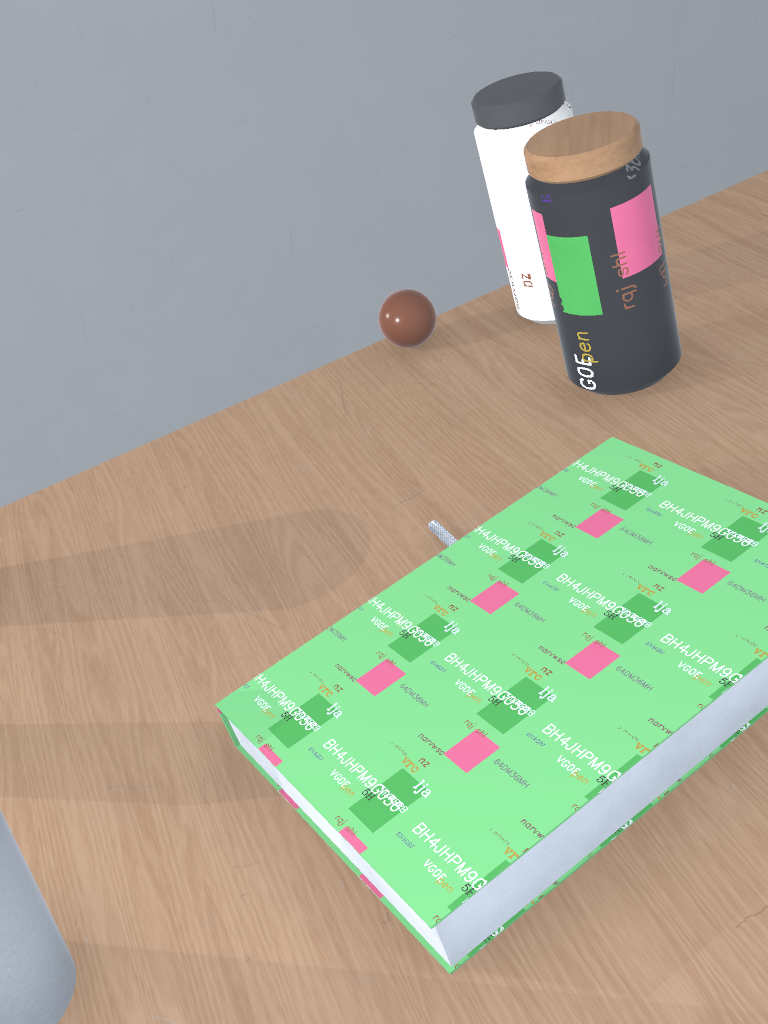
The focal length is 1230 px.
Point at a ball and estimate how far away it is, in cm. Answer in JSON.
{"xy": [407, 318], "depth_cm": 81.8}
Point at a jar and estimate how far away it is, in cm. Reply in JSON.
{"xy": [603, 251], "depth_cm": 66.4}
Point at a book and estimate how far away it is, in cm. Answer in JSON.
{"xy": [522, 692], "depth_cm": 50.6}
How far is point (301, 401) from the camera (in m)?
0.826
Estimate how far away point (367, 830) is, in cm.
46.9
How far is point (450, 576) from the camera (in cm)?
58.1
